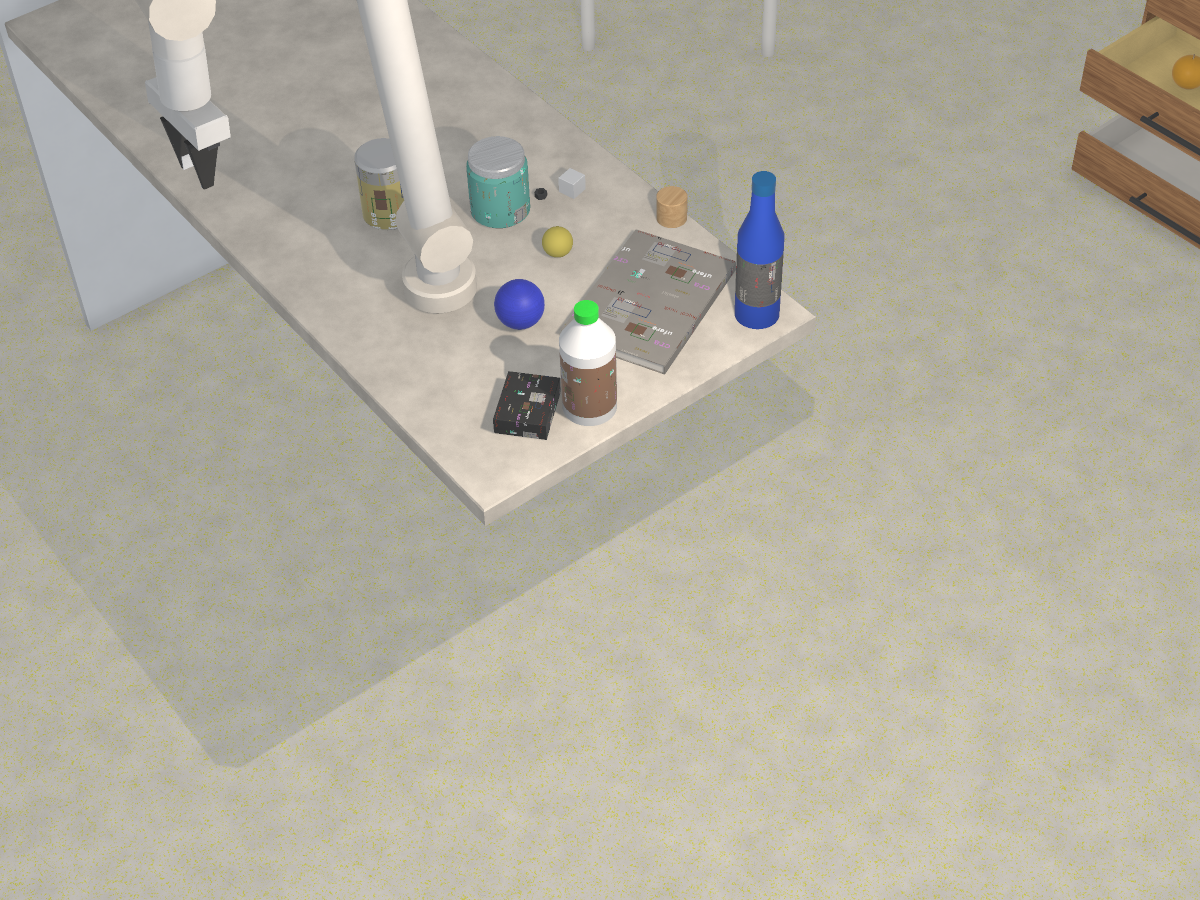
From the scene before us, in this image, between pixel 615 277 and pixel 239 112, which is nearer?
pixel 615 277

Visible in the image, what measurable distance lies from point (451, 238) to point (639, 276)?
0.877 ft

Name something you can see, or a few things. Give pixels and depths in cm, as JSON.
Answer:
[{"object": "bottle", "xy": [759, 258], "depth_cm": 244.9}, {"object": "ball", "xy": [557, 241], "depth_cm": 261.3}]

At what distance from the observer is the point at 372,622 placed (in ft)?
10.082

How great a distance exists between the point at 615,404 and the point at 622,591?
2.386 feet

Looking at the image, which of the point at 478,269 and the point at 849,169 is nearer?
the point at 478,269

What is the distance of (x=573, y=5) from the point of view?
4.195 meters

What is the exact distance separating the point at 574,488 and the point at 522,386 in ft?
2.711

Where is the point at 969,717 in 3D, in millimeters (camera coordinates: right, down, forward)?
(561, 406, 2926)

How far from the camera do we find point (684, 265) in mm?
2605

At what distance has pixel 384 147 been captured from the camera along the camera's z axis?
264.0 centimetres

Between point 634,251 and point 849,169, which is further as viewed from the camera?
point 849,169

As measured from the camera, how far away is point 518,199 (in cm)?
265.6

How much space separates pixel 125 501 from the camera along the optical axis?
10.686ft

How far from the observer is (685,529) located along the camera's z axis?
3188mm

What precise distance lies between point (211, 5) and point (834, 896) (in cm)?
148.9

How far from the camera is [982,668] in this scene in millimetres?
2986

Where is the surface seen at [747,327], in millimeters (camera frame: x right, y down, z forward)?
(195, -162, 2544)
